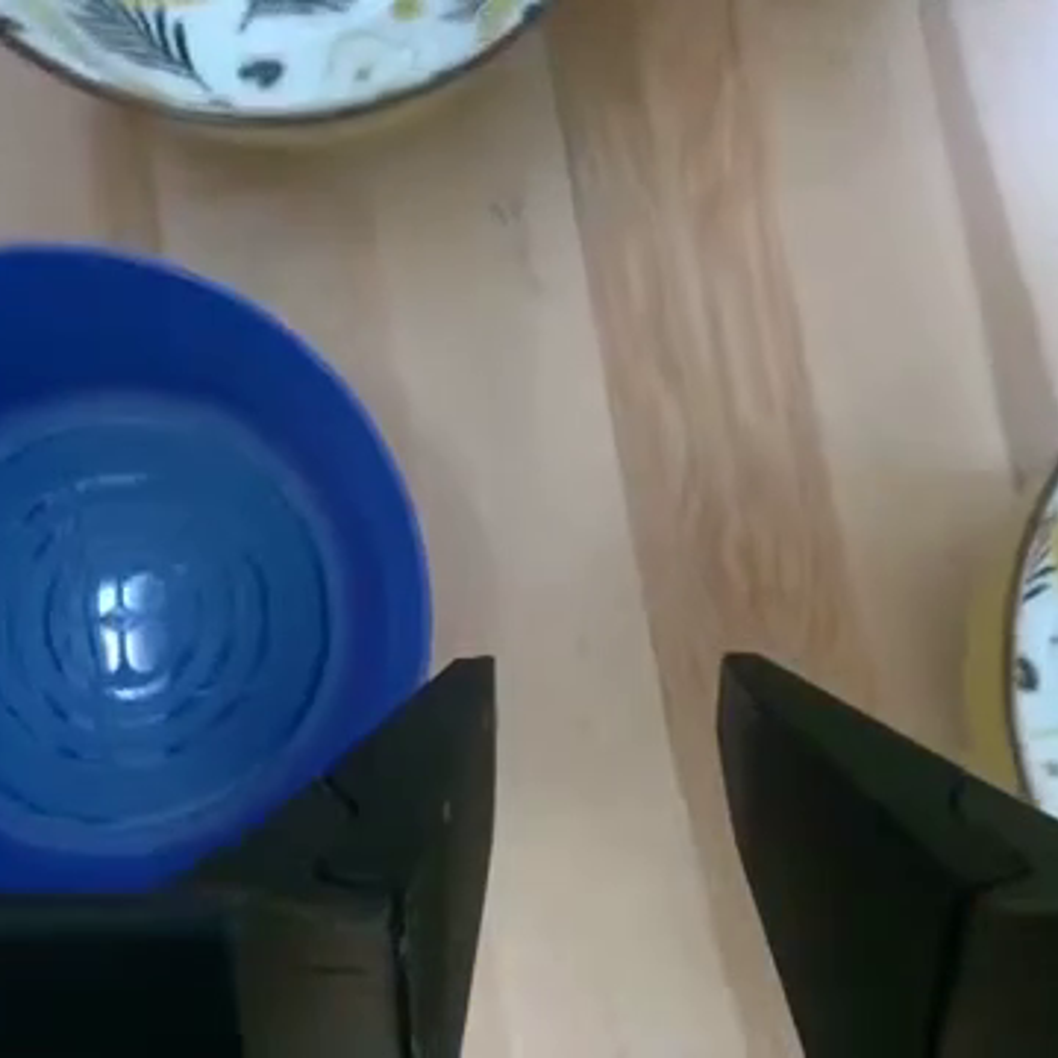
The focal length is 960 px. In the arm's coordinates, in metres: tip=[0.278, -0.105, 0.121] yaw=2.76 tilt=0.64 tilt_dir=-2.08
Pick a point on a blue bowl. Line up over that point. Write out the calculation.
Blue bowl: at (24, 618)
Where the gripper would land: (538, 758)
Offset right in the image ≈ -0.103 m
Offset up in the image ≈ 0.026 m
Image right, in the arm's axes = (cos(yaw), sin(yaw)) = (cos(2.76), sin(2.76)) = (-0.928, 0.372)
Image up, in the arm's axes = (-sin(yaw), cos(yaw)) = (-0.372, -0.928)
Move = offset right · image right + offset up · image up = -0.103 · (-0.928, 0.372) + 0.026 · (-0.372, -0.928) = (0.086, -0.062) m
Target = tip + move = (0.278, -0.105) + (0.086, -0.062) = (0.364, -0.167) m
Length of the move = √(0.086² + (-0.062)²) = 0.106 m
Lined up before moving (within 0.02 m)? 0.106 ≥ 0.02, so no
